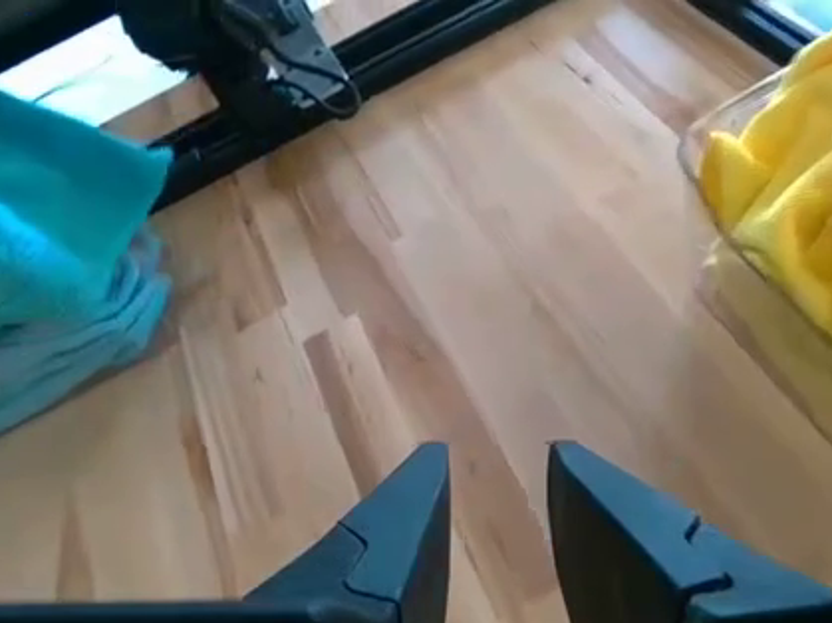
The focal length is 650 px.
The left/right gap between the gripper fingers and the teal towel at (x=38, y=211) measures 28 cm to the left.
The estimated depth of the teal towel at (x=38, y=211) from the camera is 42 cm.
